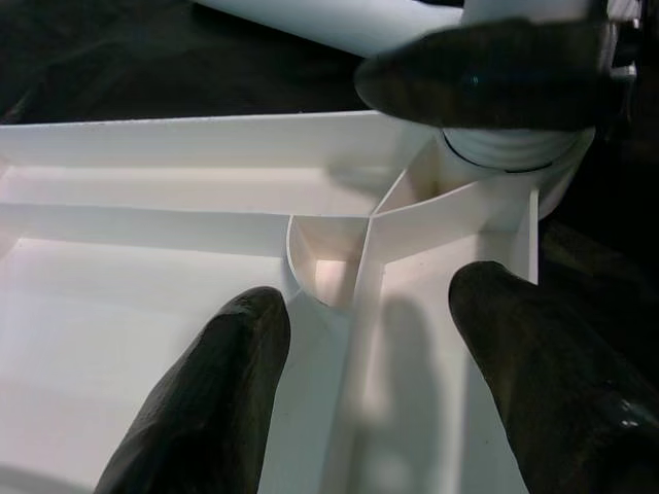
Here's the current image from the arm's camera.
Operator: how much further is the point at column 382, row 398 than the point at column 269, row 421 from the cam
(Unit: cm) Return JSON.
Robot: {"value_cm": 6.1}
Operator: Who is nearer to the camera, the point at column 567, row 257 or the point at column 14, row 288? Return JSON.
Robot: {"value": "point at column 567, row 257"}
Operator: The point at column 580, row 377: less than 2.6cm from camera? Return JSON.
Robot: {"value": false}
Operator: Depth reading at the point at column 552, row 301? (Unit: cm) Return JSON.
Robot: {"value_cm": 7.3}
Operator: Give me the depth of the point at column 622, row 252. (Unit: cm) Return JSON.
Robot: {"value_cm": 16.4}
